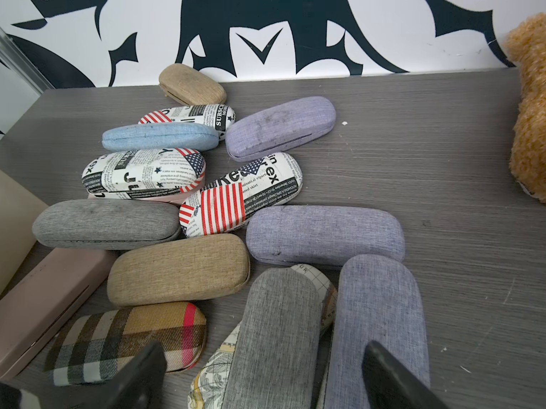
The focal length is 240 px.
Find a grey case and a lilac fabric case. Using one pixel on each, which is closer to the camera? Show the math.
Grey case: pixel (116, 224), depth ≈ 26.9 cm
Lilac fabric case: pixel (287, 125), depth ≈ 31.9 cm
Comparison: 26.9 < 31.9
Closer: grey case
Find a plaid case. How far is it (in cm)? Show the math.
Location: (95, 346)
Opposite edges: (48, 353), (205, 332)
Apparent span = √((205 − 48)² + (353 − 332)²) = 158 px
Real span ≈ 15.7 cm
Depth = focal length × real span / apparent span = 240 × 15.7 / 158 = 23.8 cm
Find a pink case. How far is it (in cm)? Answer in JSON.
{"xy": [38, 306], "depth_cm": 26.4}
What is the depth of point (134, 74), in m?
0.538
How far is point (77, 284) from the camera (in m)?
0.273
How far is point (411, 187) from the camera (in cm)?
28.7
